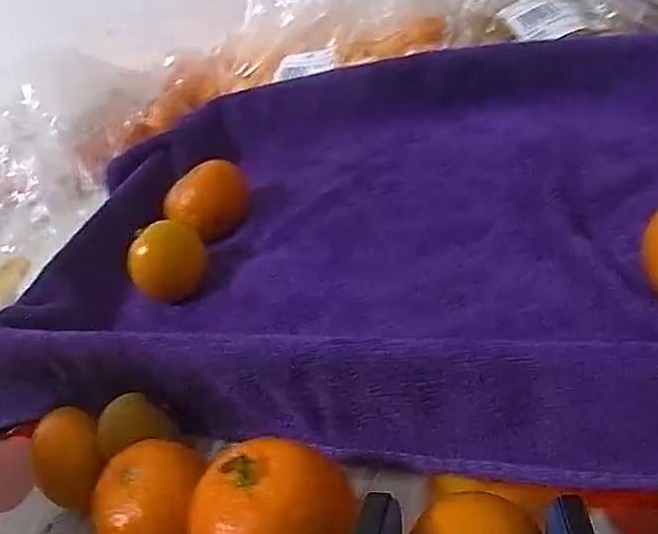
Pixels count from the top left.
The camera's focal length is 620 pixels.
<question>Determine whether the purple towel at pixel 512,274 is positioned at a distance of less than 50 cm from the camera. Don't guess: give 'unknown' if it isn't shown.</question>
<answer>Yes</answer>
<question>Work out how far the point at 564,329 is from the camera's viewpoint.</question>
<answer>The scene depth at the point at 564,329 is 16.8 cm.</answer>
